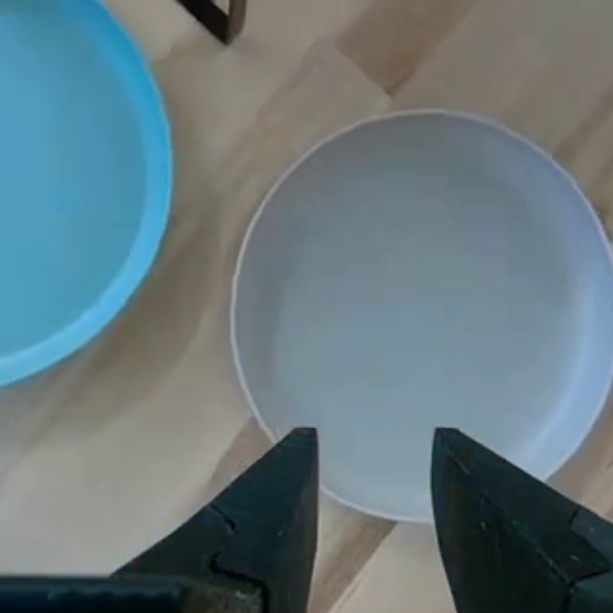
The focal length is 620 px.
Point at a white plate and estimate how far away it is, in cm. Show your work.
Pixel: (426, 314)
Edge pixels: (241, 377), (605, 244)
Size in the image = √((605 − 241)² + (377 − 244)²) = 388 px
Physical size ≈ 18.7 cm
Depth = focal length × physical size / size in the image = 620 × 18.7 / 388 = 29.9 cm
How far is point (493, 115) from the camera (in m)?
0.306
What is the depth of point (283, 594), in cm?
6.5
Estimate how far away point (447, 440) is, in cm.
9.9
